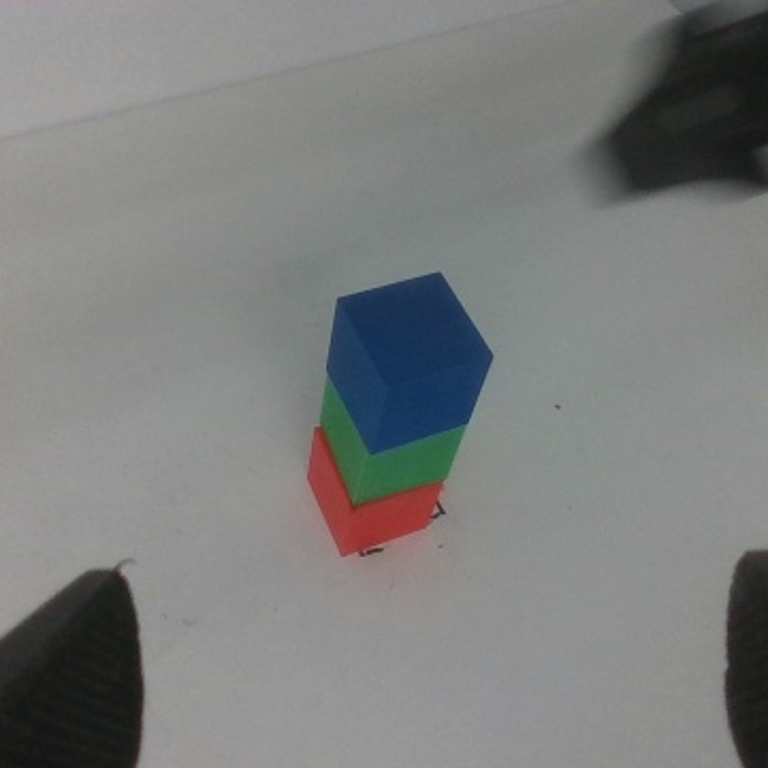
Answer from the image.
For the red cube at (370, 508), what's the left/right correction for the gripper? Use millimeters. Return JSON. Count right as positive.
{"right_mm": -19}
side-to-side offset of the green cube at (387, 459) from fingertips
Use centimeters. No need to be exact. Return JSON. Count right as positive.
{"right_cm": -1}
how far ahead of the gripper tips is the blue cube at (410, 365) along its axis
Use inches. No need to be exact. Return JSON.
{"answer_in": 10}
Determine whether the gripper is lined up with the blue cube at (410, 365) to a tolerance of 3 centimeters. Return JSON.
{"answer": false}
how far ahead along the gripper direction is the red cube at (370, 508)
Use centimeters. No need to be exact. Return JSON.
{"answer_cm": 30}
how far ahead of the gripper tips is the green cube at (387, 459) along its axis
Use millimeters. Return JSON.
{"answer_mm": 281}
